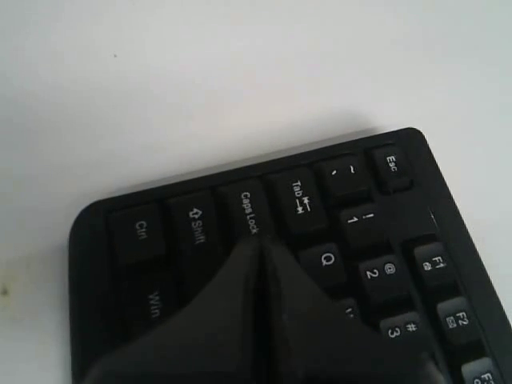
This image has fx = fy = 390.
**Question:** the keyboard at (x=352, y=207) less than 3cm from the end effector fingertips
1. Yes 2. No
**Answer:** 2

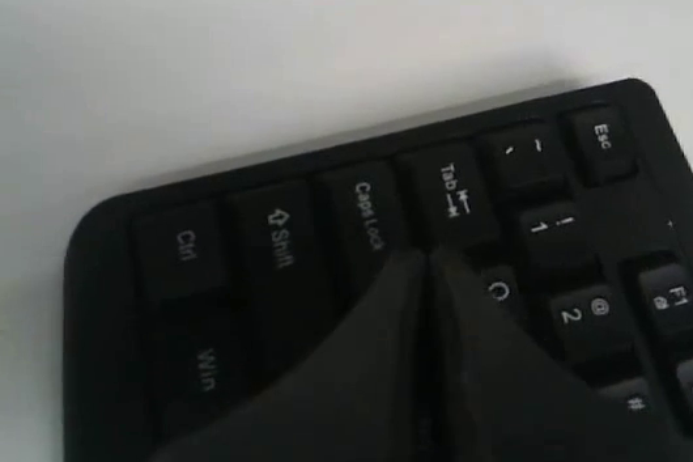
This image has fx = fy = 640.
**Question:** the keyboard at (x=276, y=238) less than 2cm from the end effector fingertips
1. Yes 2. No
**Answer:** 2

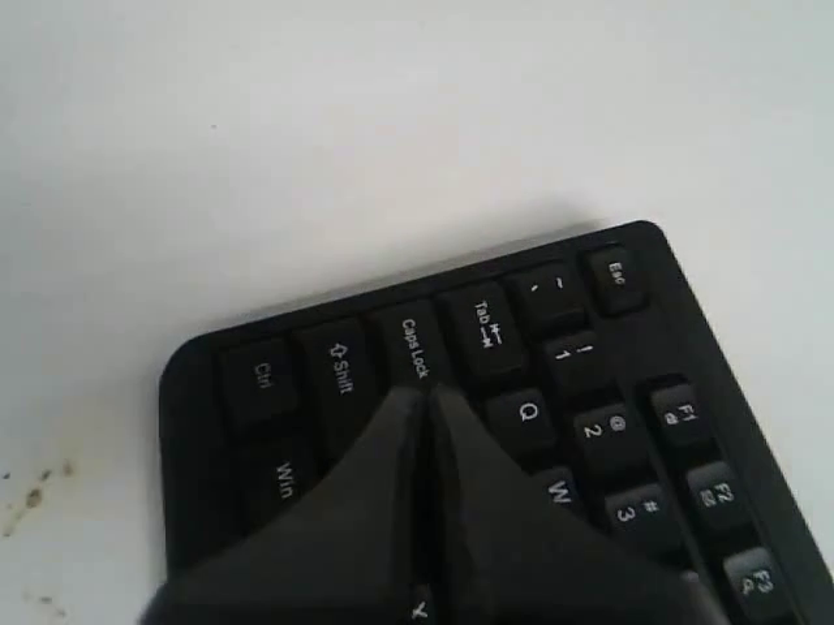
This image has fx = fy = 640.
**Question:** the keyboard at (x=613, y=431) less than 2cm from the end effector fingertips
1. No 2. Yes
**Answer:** 1

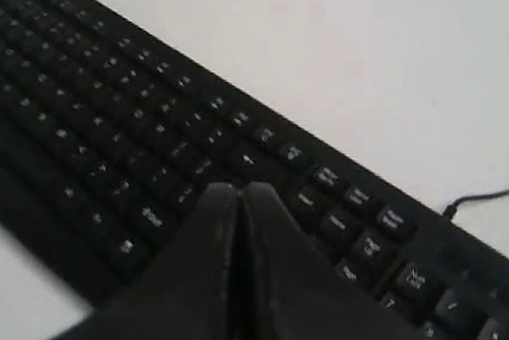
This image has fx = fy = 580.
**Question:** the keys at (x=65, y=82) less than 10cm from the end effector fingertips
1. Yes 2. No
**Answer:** 2

